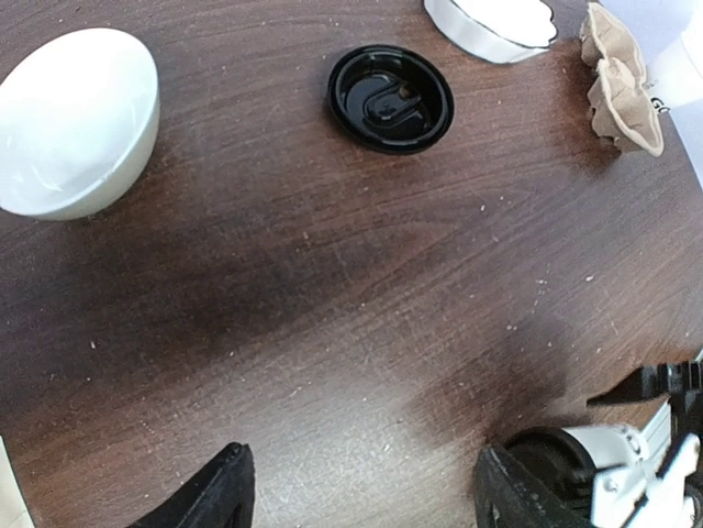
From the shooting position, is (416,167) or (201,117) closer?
(201,117)

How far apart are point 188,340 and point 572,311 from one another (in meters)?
0.288

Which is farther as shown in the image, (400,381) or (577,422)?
(577,422)

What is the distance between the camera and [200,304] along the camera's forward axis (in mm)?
204

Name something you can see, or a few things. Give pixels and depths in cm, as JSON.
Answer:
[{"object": "scalloped white bowl", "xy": [489, 24], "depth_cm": 24.5}, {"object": "round black plastic lid", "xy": [390, 98], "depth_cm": 24.9}, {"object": "smooth white ceramic bowl", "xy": [71, 122], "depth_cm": 17.5}]

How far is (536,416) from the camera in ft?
0.825

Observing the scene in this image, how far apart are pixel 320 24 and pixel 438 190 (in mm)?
169

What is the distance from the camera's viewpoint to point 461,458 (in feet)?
0.757

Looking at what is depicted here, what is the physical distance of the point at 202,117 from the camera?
21.9 centimetres

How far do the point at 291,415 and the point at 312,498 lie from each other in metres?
0.058

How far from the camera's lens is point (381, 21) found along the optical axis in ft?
0.886

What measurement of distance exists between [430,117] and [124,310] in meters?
0.241

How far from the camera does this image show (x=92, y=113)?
180 millimetres

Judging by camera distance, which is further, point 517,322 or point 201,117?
point 517,322

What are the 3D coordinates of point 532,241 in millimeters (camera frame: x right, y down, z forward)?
(135, -26, 272)

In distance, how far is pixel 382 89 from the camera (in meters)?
0.249

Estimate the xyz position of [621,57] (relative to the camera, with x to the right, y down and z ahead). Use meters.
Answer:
(0.334, -0.279, 0.338)

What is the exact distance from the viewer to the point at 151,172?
206mm
